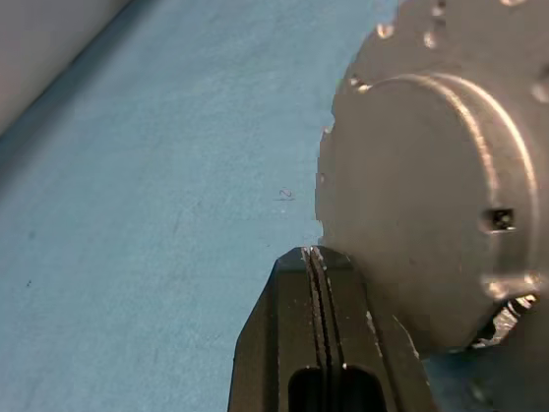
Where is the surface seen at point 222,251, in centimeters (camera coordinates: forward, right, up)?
(20.3, -2.7, -2.4)

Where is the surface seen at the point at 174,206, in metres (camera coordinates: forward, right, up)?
(0.237, -0.061, -0.001)

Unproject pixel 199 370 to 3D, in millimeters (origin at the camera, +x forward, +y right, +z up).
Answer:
(170, -33, -73)

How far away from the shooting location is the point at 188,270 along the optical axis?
0.20m

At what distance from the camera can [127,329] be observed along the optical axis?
0.20m

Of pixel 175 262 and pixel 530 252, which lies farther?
pixel 175 262

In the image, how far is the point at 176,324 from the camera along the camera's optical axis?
0.19 m

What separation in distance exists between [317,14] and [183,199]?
0.18 meters

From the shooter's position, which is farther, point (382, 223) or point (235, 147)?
point (235, 147)

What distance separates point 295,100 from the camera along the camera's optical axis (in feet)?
0.83

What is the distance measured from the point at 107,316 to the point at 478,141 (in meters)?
0.20

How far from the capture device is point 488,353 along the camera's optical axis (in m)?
0.07

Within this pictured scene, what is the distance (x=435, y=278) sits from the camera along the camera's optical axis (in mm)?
74

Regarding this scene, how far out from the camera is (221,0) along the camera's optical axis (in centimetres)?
38.6

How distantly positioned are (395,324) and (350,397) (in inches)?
0.58

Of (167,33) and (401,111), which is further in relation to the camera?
(167,33)

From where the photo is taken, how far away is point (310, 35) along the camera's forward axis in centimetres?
29.0

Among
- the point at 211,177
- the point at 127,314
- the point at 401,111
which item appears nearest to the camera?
the point at 401,111

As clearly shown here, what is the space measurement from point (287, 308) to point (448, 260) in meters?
0.03

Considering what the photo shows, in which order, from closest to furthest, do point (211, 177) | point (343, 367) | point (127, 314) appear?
point (343, 367)
point (127, 314)
point (211, 177)

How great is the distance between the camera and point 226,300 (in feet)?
0.61

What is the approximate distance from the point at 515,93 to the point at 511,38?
0.033ft

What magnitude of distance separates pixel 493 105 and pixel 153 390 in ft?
0.56
